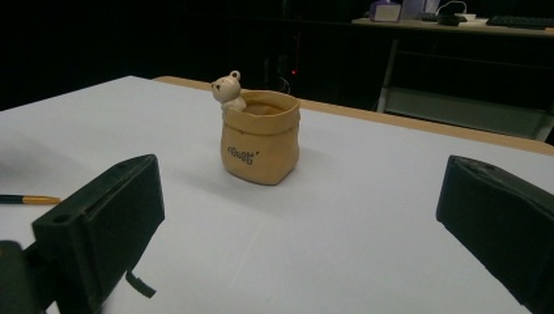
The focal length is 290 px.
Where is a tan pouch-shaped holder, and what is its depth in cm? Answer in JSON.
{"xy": [259, 145], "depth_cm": 26.6}
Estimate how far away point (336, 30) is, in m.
1.087
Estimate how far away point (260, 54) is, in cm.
156.7
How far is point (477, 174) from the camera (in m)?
0.075
